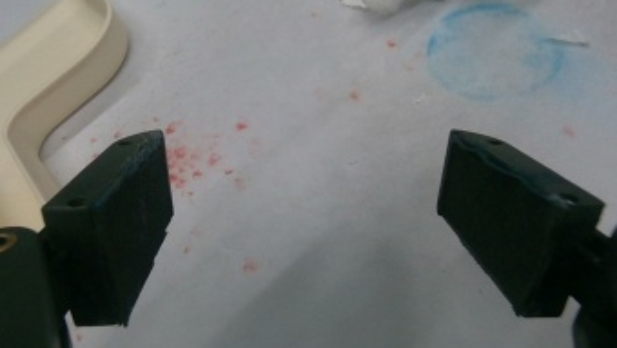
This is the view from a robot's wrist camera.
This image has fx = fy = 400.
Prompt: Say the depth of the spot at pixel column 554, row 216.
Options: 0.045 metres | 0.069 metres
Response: 0.069 metres

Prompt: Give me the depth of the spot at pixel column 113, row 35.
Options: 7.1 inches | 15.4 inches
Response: 7.1 inches

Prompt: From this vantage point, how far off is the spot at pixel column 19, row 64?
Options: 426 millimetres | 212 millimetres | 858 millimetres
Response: 212 millimetres

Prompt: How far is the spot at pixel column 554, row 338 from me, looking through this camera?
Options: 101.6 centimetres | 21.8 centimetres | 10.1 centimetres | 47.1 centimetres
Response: 10.1 centimetres

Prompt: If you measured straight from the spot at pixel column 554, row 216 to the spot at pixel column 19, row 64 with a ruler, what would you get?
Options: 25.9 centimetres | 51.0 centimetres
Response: 25.9 centimetres

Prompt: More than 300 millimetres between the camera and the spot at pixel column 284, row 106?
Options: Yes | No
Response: No

